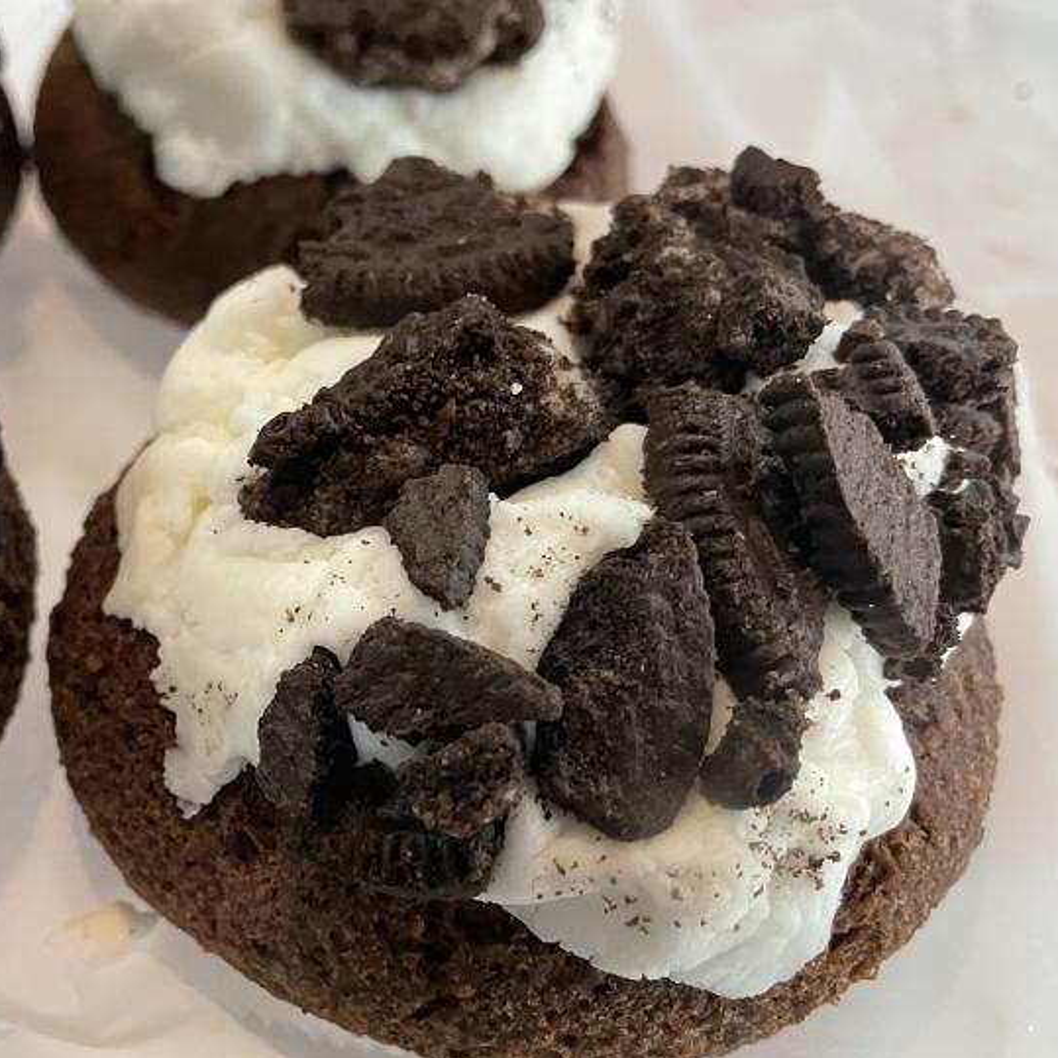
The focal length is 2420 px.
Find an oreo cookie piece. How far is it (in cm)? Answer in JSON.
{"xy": [405, 419], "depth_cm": 19.7}
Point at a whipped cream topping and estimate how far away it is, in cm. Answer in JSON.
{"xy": [513, 611], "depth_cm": 18.8}
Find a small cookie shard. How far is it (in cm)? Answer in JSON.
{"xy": [631, 687], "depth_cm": 18.4}
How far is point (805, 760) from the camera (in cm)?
18.9
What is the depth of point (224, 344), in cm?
22.0
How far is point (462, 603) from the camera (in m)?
0.19
